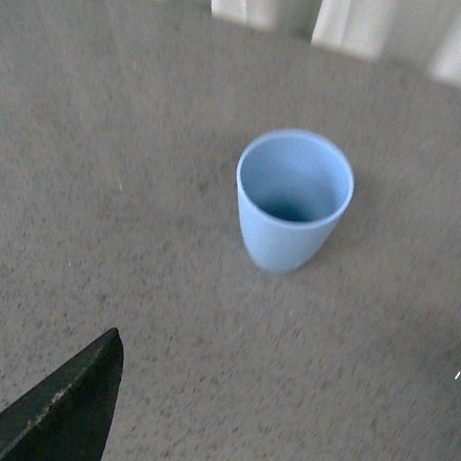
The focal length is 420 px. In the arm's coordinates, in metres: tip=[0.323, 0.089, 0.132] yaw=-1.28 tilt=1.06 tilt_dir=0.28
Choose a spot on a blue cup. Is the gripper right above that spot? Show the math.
Blue cup: at (295, 179)
Going straight down, the gripper lands at: (249, 448)
Offset right in the picture: about 0.031 m
Offset up in the picture: about 0.189 m
Picture right, in the arm's axes = (cos(yaw), sin(yaw)) = (cos(-1.28), sin(-1.28)) = (0.287, -0.958)
Picture up, in the arm's axes = (-sin(yaw), cos(yaw)) = (0.958, 0.287)
Move = offset right * picture right + offset up * picture up = 0.031 * (0.287, -0.958) + 0.189 * (0.958, 0.287) = (0.190, 0.025) m
Goal = tip + move = (0.323, 0.089) + (0.190, 0.025) = (0.513, 0.114) m
Distance to move = sqrt(0.190^2 + 0.025^2) = 0.192 m
Lined up (within 0.02 m)? 0.192 >= 0.02, so no
